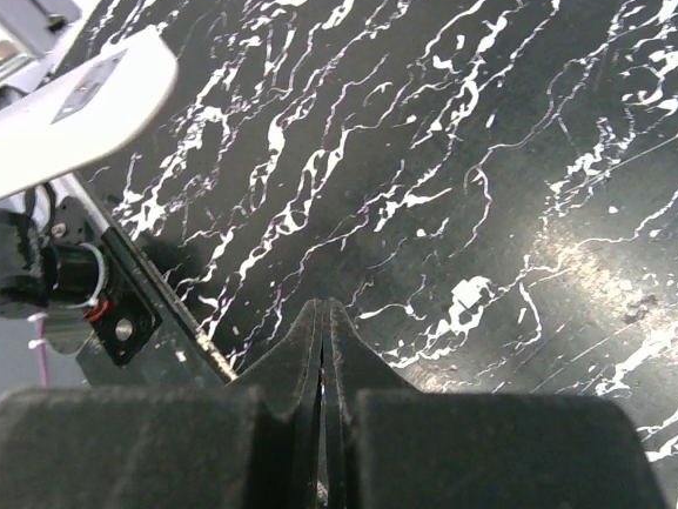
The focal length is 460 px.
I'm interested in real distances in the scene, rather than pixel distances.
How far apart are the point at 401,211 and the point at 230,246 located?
0.523 feet

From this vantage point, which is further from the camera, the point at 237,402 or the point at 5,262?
the point at 5,262

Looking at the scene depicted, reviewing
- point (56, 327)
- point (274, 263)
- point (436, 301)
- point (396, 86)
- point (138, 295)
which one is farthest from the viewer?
point (56, 327)

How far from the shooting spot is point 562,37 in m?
0.323

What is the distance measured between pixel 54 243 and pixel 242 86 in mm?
233

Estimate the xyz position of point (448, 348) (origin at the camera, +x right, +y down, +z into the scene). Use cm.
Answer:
(7.8, 6.7, 33.1)

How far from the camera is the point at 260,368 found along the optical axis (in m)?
0.089

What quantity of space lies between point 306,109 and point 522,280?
22.6 centimetres

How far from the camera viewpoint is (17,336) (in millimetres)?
523

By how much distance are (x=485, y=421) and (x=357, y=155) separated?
0.356 m

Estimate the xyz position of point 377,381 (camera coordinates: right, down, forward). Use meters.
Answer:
(0.007, 0.023, 0.082)

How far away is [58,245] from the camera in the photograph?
1.406 ft

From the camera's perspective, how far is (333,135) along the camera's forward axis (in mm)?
386

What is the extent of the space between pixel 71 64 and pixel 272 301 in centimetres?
39.9

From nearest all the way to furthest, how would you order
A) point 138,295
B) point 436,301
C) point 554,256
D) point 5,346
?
point 554,256
point 436,301
point 138,295
point 5,346

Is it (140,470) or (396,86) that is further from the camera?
(396,86)

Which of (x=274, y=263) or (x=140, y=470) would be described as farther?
(x=274, y=263)

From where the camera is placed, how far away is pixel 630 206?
29.6 cm

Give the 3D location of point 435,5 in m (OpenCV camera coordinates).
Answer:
(0.076, -0.198, 0.363)

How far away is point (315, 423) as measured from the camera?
6.7 cm

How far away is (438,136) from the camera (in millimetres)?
351

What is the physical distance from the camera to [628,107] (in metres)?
0.303

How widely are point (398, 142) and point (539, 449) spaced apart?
1.144 feet
